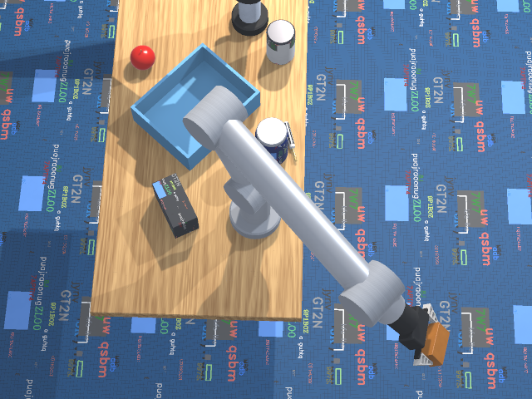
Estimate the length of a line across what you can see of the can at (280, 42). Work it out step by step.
Physical span ≈ 7.1 cm
Opposite edges: (266, 42), (294, 42)
Span in pixels = 294 − 266 = 28 px
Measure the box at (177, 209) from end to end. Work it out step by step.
Physical span ≈ 14.3 cm
Opposite edges: (163, 179), (188, 232)
Span in pixels = √((188 − 163)² + (232 − 179)²) = 59 px
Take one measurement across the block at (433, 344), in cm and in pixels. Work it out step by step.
Physical span ≈ 4.9 cm
Opposite edges: (425, 342), (446, 347)
Span in pixels = √((446 − 425)² + (347 − 342)²) = 22 px
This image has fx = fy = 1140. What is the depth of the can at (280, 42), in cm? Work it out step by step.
Depth = focal length × physical span ÷ span in pixels = 1140 × 7.1 ÷ 28 = 289.1 cm
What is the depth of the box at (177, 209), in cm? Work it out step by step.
Depth = focal length × physical span ÷ span in pixels = 1140 × 14.3 ÷ 59 = 276.3 cm
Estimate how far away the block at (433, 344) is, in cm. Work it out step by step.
Depth = focal length × physical span ÷ span in pixels = 1140 × 4.9 ÷ 22 = 253.9 cm
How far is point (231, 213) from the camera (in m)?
2.754
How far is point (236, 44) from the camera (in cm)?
297.2
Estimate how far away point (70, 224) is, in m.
3.677
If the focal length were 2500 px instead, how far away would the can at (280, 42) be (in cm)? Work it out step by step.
Depth = focal length × physical span ÷ span in pixels = 2500 × 7.1 ÷ 28 = 633.9 cm
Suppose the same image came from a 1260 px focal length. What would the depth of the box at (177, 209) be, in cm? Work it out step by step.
Depth = focal length × physical span ÷ span in pixels = 1260 × 14.3 ÷ 59 = 305.4 cm
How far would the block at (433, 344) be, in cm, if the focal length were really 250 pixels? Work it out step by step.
Depth = focal length × physical span ÷ span in pixels = 250 × 4.9 ÷ 22 = 55.7 cm
